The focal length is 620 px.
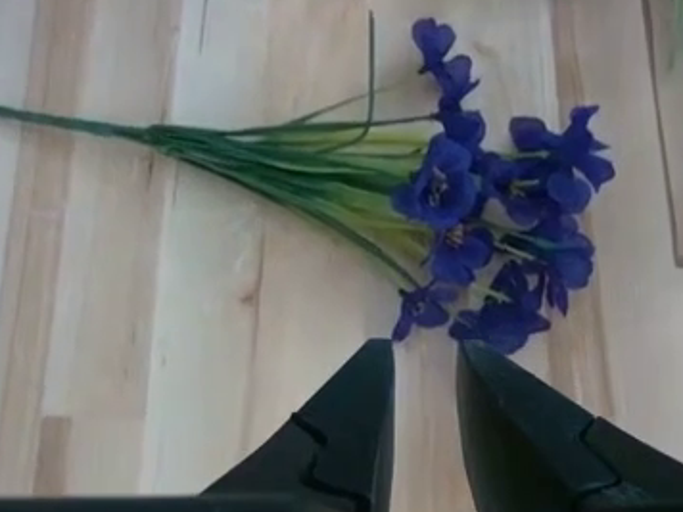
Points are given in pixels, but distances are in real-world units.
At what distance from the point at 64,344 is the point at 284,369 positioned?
95mm

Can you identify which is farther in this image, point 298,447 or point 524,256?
point 524,256

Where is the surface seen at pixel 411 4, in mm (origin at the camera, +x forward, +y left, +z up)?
(296, -34, 120)

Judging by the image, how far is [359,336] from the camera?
0.257 meters

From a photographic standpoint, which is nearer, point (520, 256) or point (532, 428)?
point (532, 428)

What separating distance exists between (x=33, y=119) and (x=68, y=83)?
2.4 centimetres

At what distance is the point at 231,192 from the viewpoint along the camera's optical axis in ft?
0.915

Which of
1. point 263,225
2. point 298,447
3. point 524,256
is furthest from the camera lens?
point 263,225

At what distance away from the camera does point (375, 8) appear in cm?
29.7

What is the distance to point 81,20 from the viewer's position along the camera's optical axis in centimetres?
31.0

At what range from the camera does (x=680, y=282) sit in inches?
9.85

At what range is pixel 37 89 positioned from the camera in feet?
0.989

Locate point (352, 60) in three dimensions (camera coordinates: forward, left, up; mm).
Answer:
(291, -5, 91)

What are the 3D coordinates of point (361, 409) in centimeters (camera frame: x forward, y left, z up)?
(7.7, -0.3, -1.9)

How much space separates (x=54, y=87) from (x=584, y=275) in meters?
0.252

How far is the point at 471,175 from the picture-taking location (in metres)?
0.218

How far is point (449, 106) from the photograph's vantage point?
0.237 meters

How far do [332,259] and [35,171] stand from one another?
14.3cm

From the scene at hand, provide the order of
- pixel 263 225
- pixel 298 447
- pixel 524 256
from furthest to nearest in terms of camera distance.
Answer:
pixel 263 225 > pixel 524 256 > pixel 298 447

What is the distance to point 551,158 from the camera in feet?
0.751

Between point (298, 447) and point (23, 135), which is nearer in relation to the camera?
point (298, 447)

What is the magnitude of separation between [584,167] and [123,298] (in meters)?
0.194

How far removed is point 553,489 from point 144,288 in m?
0.234
